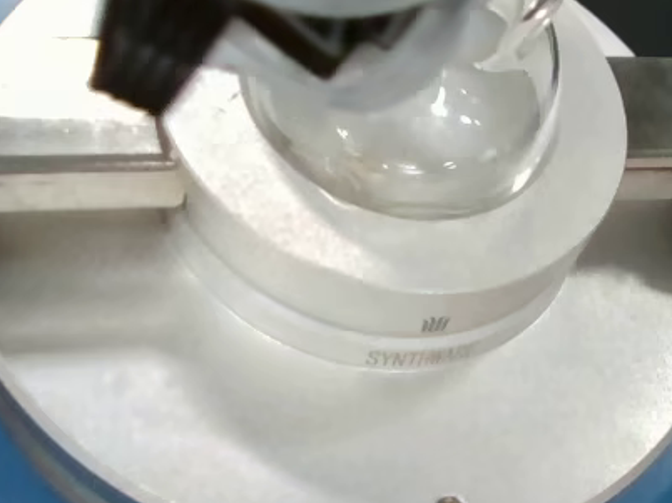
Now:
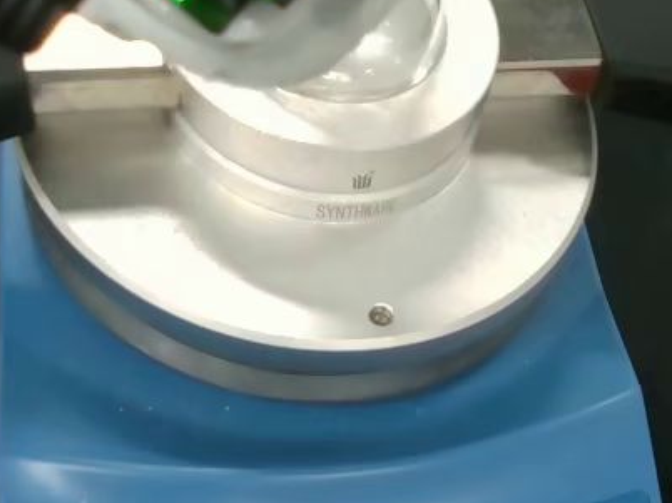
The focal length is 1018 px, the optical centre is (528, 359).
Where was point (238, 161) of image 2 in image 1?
[262, 290]
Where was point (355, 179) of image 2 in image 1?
[426, 322]
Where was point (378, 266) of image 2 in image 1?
[446, 435]
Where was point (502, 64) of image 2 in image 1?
[629, 163]
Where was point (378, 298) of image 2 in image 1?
[446, 484]
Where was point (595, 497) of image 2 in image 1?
out of view
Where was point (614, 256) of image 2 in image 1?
out of view
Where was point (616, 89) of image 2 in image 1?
out of view
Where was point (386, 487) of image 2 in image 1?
out of view
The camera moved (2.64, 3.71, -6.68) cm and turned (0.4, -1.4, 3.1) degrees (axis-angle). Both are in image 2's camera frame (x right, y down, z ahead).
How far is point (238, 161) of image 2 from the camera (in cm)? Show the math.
Same point in image 1: (262, 290)
Lens distortion: small
Corrected for the turn = (262, 290) rotated by (-0.4, 1.4, -3.1) degrees = (285, 311)
Parallax in y = 311 - 161 = 150 px
Pixels from centre = 311 - 359 = -48 px
Depth = (focal length × move down - pixels from centre × move ahead) / parallax = (1018 × 3.71 - (-48) × (-6.68)) / 150 = (3776.78 - 320.64) / 150 = 3456.14 / 150 = 23.0 cm
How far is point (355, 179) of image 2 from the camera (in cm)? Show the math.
Same point in image 1: (426, 322)
Lens distortion: small
Corrected for the turn = (426, 322) rotated by (-0.4, 1.4, -3.1) degrees = (449, 334)
Parallax in y = 334 - 179 = 155 px
Pixels from centre = 334 - 359 = -25 px
Depth = (focal length × move down - pixels from centre × move ahead) / parallax = (1018 × 3.71 - (-25) × (-6.68)) / 155 = (3776.78 - 167) / 155 = 3609.78 / 155 = 23.3 cm
